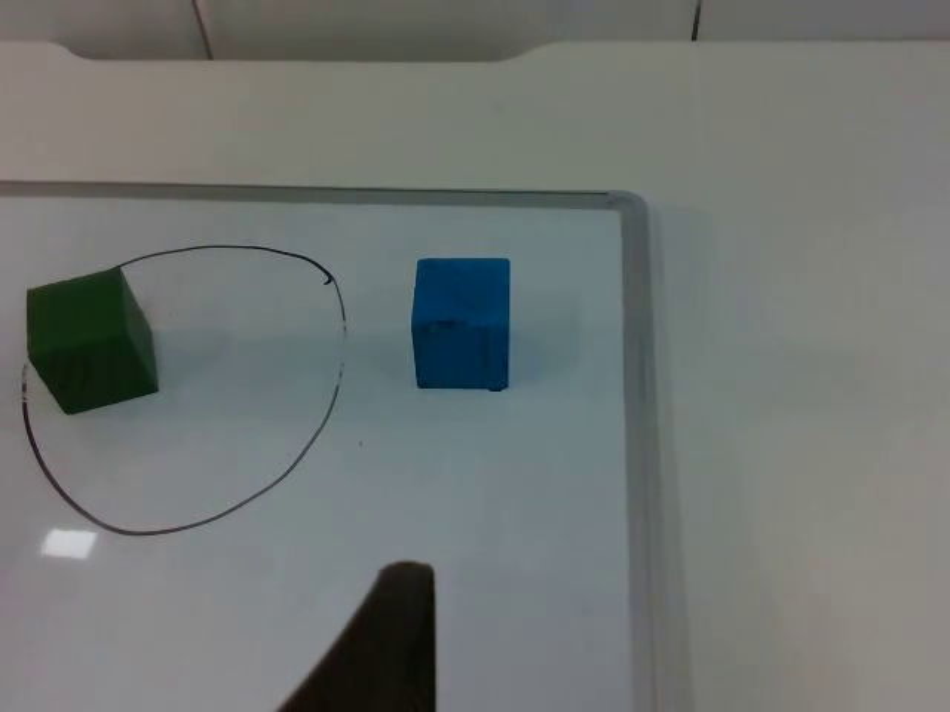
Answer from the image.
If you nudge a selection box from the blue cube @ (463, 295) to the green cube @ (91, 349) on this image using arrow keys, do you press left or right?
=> left
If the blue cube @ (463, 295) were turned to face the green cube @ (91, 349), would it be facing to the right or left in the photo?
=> left
